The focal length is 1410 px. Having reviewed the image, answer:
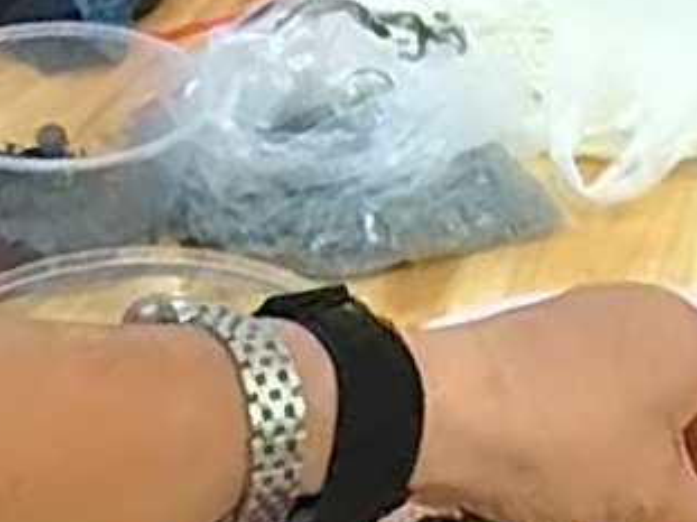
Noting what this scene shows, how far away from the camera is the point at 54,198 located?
0.705 metres

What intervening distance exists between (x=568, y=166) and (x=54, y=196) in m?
0.275

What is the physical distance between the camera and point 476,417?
1.091ft

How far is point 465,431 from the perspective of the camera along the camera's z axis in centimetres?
33.3

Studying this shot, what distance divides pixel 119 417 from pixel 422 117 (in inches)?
16.50

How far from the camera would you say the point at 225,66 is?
29.21 inches

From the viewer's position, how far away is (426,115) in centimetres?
70.2

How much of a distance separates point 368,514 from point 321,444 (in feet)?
0.130

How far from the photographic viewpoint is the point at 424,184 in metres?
0.697

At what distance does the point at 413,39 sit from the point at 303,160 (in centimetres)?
15.4

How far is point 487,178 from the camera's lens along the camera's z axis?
28.46 inches

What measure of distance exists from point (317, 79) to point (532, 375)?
45.0 centimetres

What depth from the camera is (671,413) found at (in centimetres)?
37.1

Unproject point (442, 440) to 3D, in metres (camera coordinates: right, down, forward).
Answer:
(0.022, 0.042, 0.333)

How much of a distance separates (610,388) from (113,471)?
0.421 ft

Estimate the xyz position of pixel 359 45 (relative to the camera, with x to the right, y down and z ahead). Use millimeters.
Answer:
(6, -119, 783)

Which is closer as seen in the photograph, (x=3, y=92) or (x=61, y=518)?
(x=61, y=518)

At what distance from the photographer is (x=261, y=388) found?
12.31 inches

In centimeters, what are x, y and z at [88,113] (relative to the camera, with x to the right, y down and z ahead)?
(-16.1, -9.2, 86.8)

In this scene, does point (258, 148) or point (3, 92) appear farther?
point (3, 92)

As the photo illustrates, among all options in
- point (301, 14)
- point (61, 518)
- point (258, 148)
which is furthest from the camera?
point (301, 14)

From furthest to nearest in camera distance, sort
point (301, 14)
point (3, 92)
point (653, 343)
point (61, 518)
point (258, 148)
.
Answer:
1. point (3, 92)
2. point (301, 14)
3. point (258, 148)
4. point (653, 343)
5. point (61, 518)
